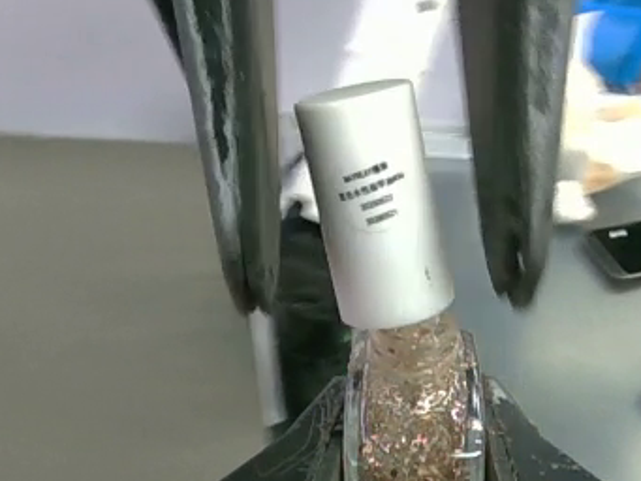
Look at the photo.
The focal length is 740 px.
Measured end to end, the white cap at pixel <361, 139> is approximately 3 cm.
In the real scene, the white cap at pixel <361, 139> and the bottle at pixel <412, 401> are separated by 4 cm, point to point.
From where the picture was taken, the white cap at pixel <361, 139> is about 9 cm away.
